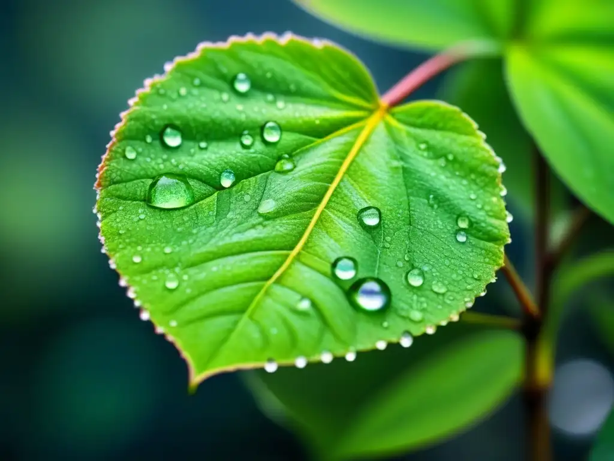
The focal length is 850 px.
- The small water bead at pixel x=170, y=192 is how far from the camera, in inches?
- Its depth is about 4 in.
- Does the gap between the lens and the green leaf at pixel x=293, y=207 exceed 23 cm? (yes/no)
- no
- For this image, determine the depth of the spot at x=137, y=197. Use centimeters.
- I'd estimate 10 cm.
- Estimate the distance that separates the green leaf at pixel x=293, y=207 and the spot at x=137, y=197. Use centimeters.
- 2 cm or so.
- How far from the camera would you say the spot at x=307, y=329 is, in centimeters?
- Looks like 10 cm.
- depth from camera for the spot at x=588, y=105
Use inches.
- 6 in or so.
